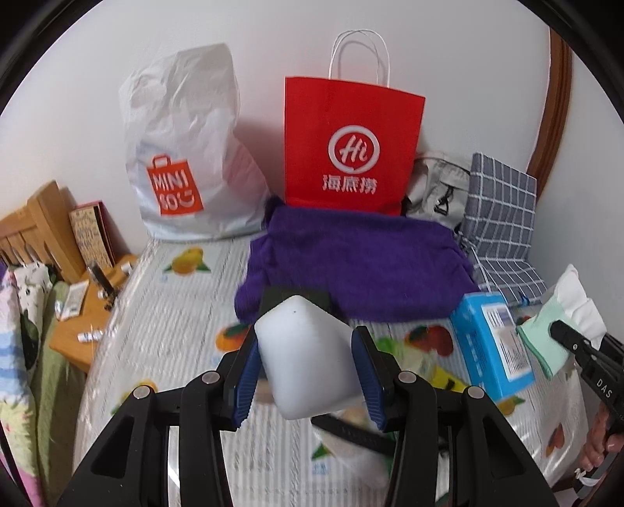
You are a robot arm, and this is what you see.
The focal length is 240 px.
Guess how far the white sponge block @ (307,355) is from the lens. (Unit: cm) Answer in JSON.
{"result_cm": 9.7}
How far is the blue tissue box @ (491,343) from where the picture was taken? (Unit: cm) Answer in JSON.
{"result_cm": 22.7}
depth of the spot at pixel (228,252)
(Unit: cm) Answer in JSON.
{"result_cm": 38.6}
